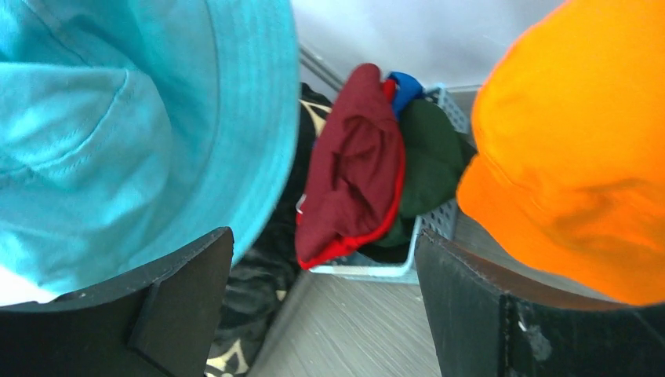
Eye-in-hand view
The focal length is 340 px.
The blue cap @ (404, 85) has a depth from the camera of 472 millimetres.
The red bucket hat @ (353, 165) has a depth from the camera of 480 millimetres.
In camera coordinates, point (217, 168) has a depth of 237 millimetres.
Comparing how far the dark green cap @ (427, 157) and the orange bucket hat @ (572, 141) are from the camera, the nearer is the orange bucket hat.
The distance between the lens and point (416, 290) is 462 millimetres.
The dark green cap @ (427, 157) and point (217, 168) sit about 264 millimetres from each other.
Point (416, 290) and the orange bucket hat @ (572, 141) are 339 millimetres apart.
In this photo, of point (434, 191) and point (396, 249), the more distant one is point (396, 249).
